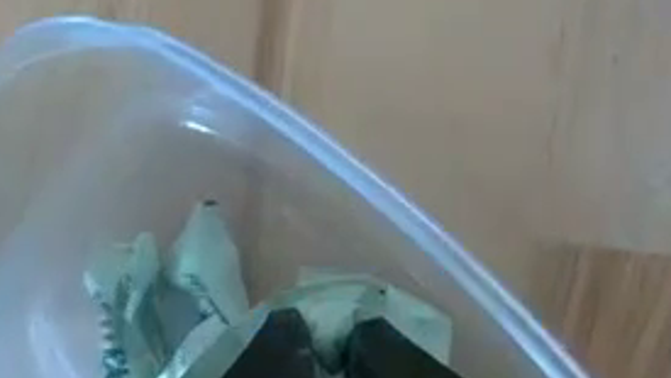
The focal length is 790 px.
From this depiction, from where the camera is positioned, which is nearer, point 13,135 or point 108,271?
point 108,271

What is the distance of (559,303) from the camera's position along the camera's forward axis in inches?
6.00

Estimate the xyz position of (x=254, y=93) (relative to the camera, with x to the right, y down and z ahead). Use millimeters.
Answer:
(-18, -21, 171)

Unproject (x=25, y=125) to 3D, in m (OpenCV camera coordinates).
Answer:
(-0.075, -0.015, 0.185)

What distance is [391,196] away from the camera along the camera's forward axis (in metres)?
0.16

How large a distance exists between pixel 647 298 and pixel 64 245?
123 millimetres

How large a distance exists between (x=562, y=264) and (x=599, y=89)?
3.4 cm

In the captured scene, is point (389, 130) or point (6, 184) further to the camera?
point (6, 184)

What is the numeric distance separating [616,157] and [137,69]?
0.10 metres

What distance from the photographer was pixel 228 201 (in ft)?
0.55

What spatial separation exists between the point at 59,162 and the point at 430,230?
0.09 m

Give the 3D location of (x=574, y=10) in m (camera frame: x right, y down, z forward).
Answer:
(0.045, -0.034, 0.158)

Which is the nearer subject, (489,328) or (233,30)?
(489,328)

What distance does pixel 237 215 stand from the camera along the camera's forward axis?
0.17 metres

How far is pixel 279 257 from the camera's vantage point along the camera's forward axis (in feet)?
0.54

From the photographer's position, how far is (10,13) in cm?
18.9

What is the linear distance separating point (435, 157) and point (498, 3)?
3.3 centimetres

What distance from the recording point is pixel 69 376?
173 millimetres

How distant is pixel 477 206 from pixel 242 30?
6.3cm

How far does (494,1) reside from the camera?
162mm

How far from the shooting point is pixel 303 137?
16.7 cm
